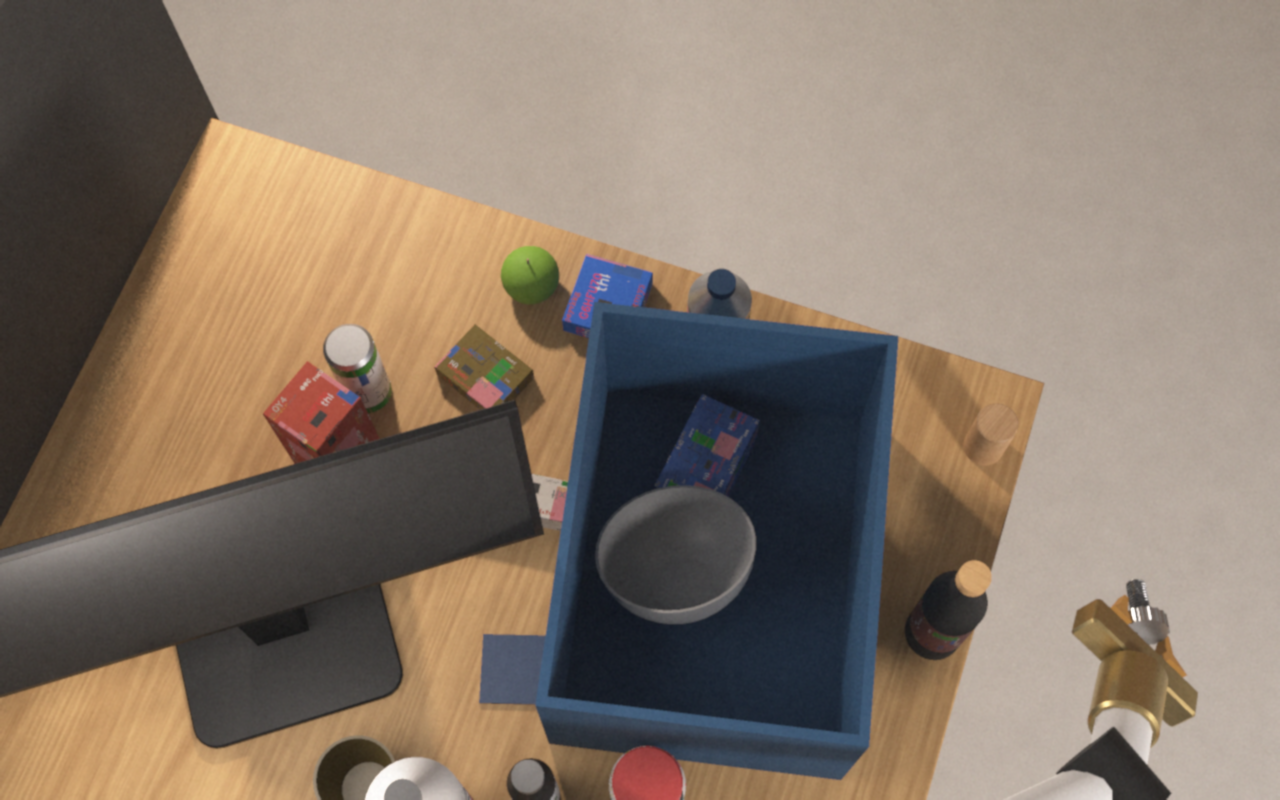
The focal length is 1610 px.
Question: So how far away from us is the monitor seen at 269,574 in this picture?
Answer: Roughly 1.44 m from the viewpoint.

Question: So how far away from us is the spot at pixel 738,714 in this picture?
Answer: Roughly 1.66 m from the viewpoint.

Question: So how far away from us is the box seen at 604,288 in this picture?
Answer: Roughly 1.80 m from the viewpoint.

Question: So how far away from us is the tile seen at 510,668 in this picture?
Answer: Roughly 1.67 m from the viewpoint.

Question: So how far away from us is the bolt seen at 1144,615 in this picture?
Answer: Roughly 1.58 m from the viewpoint.

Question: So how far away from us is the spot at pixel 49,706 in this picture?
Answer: Roughly 1.66 m from the viewpoint.

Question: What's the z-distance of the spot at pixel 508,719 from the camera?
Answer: Maybe 1.66 m.

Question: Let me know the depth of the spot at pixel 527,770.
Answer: That's 1.49 m.

